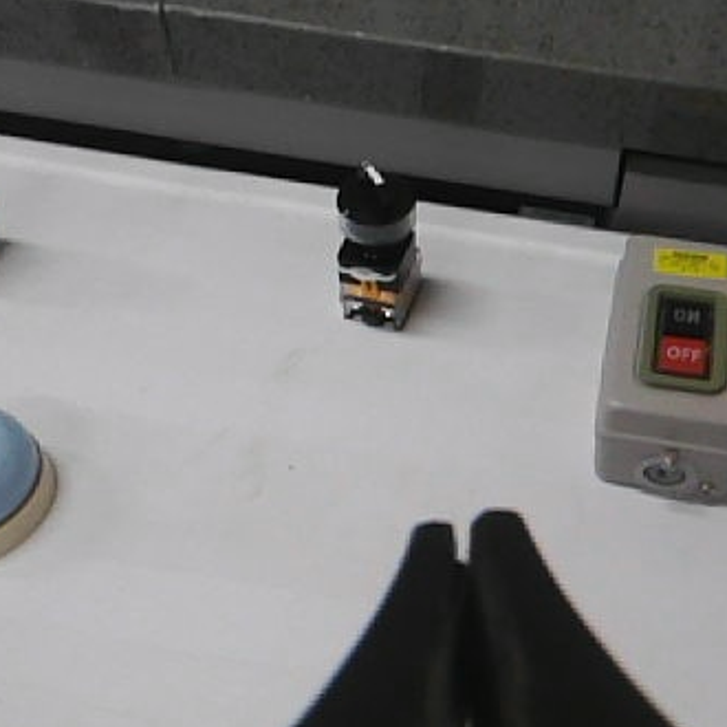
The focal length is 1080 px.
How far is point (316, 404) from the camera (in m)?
0.465
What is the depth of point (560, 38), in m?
0.495
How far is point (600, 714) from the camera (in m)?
0.075
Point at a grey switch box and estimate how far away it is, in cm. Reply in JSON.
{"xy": [677, 397], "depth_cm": 40.7}
